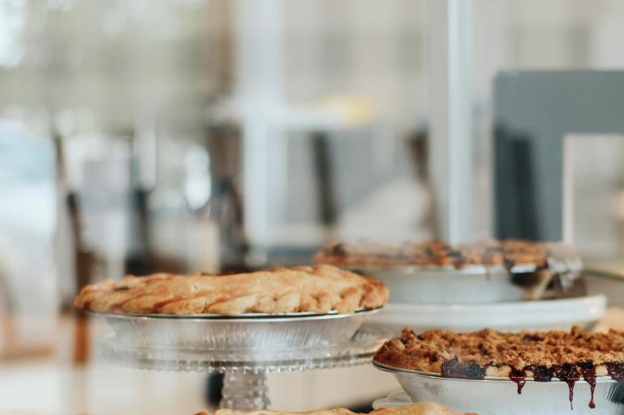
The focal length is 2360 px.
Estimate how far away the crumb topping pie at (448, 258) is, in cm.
212.2
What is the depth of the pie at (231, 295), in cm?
183.1
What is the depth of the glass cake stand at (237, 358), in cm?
182.2
